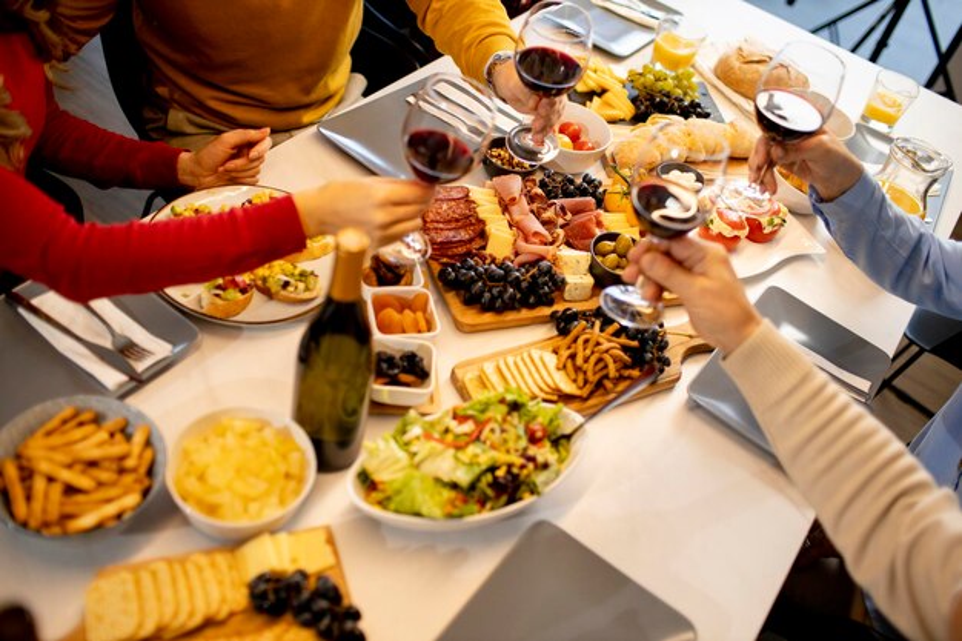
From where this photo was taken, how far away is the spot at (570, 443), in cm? 124.4 cm
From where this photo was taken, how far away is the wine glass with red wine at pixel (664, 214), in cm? 118.9 cm
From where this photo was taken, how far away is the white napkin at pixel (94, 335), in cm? 125.2 cm
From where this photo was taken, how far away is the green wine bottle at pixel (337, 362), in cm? 112.8 cm
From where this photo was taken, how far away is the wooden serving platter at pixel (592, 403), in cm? 135.8 cm
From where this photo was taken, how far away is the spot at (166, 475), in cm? 110.5 cm
